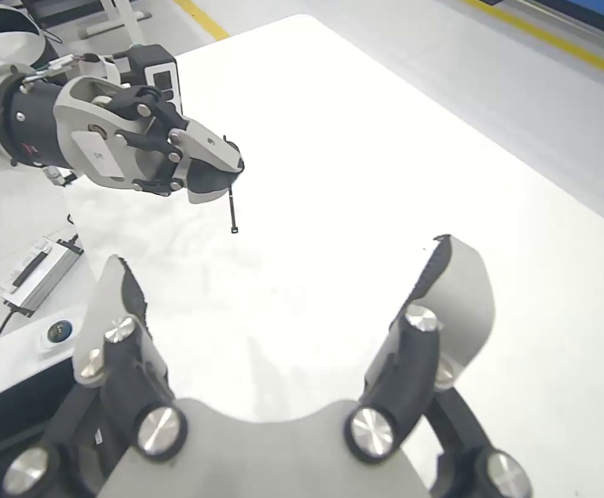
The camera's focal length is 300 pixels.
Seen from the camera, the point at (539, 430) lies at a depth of 285 millimetres.
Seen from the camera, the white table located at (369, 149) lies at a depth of 424 millimetres.
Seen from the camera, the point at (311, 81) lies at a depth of 485 millimetres.
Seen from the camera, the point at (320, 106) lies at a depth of 459 millimetres.
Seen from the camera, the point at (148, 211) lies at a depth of 353 millimetres.
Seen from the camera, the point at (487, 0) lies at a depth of 1731 millimetres.
